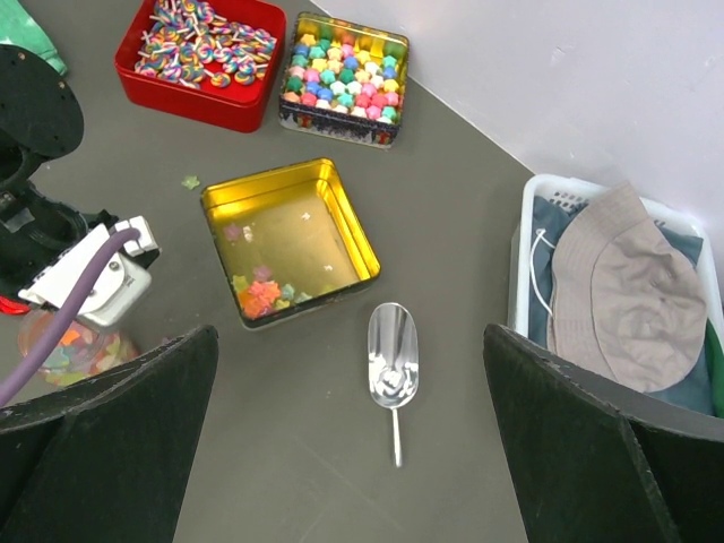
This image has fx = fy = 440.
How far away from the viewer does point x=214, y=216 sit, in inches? Approx. 21.7 in.
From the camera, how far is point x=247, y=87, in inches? Approx. 25.0 in.
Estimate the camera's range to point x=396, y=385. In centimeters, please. Approx. 50.1 cm.
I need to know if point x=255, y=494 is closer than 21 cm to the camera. No.
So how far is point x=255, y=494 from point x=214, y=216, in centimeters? Approx. 32.5 cm.
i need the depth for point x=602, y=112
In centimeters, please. Approx. 56.1 cm.
